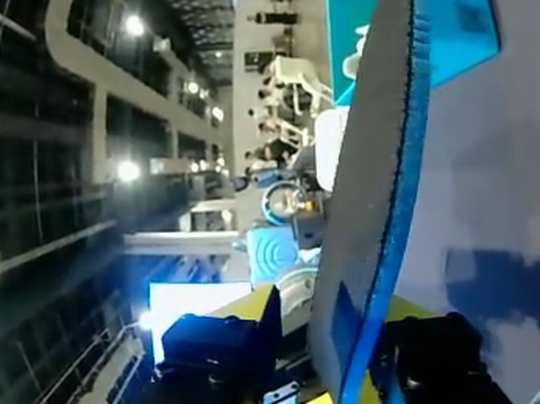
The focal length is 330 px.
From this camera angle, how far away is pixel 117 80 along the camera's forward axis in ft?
21.031

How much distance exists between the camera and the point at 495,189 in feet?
1.143

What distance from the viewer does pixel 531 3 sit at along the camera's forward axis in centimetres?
21.9

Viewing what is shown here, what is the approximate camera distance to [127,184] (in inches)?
281.67

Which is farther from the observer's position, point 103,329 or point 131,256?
point 131,256

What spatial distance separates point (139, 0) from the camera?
21.085 feet

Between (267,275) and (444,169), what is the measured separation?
2906 mm

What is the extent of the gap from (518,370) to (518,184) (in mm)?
243

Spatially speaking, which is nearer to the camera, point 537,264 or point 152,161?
point 537,264

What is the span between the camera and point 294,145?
4593 millimetres

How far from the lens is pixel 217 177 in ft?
25.372

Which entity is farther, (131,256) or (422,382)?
(131,256)

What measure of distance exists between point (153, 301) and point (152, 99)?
675.3cm

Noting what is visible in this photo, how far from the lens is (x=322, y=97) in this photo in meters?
2.344

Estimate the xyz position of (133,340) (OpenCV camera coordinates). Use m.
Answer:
(-3.537, 3.530, 7.304)

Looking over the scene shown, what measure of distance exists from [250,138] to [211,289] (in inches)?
207.08

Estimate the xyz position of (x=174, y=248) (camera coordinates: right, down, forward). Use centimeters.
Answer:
(-205.5, 101.4, 676.4)
